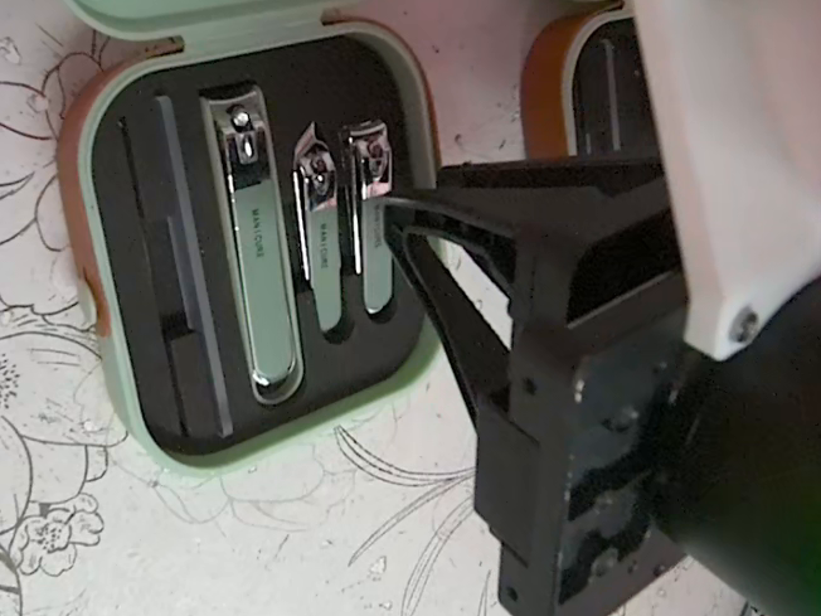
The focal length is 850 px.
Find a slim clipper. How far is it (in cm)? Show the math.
Pixel: (362, 139)
Edge pixels: (364, 123), (380, 312)
Span in pixels = √((380 - 364)² + (312 - 123)²) = 190 px
True span ≈ 5.5 cm
Depth = focal length × true span / span in pixels = 850 × 5.5 / 190 = 24.6 cm
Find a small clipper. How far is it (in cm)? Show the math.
Pixel: (236, 112)
Edge pixels: (231, 91), (284, 400)
Span in pixels = √((284 - 231)² + (400 - 91)²) = 314 px
True span ≈ 8.4 cm
Depth = focal length × true span / span in pixels = 850 × 8.4 / 314 = 22.7 cm
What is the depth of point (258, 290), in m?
0.24
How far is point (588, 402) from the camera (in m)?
0.13
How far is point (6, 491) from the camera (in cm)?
22.3
